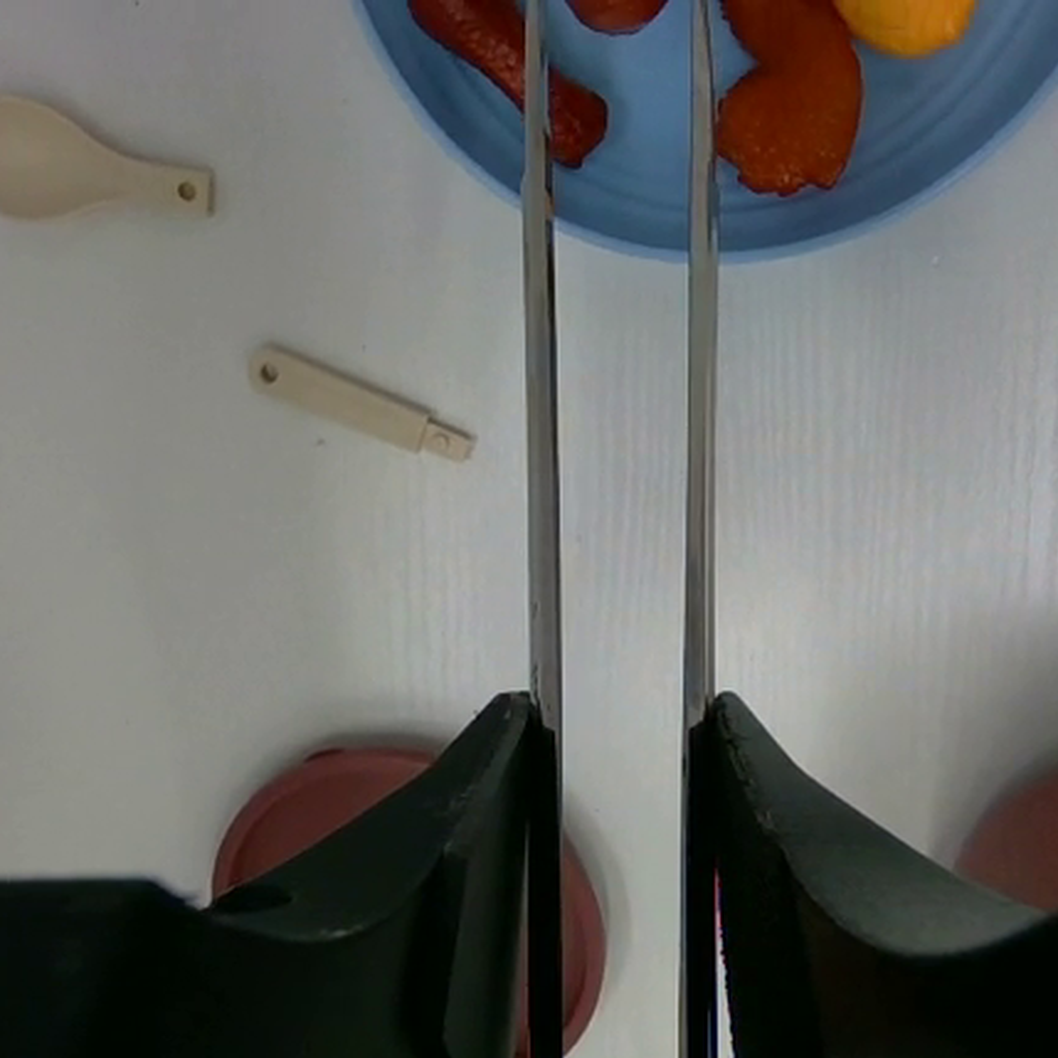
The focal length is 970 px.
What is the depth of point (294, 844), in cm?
35.0
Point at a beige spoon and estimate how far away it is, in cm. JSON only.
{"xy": [16, 154], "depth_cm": 27.6}
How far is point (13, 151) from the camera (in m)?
0.275
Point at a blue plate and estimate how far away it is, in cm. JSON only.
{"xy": [940, 109], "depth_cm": 24.5}
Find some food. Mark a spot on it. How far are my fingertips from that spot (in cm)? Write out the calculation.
Where the fingertips would meet: at (618, 717), depth ≈ 14.9 cm
Food: at (792, 112), depth ≈ 24.3 cm
Ahead = object depth − fingertip depth = 24.3 − 14.9 = 9.4 cm
Right of the fingertips ≈ 4.5 cm
Down from the fingertips ≈ -14.1 cm
Total distance = √(ahead² + right² + down²) = √(9.4² + 4.5² + (-14.1)²) = 17.5 cm
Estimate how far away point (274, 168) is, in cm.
28.1
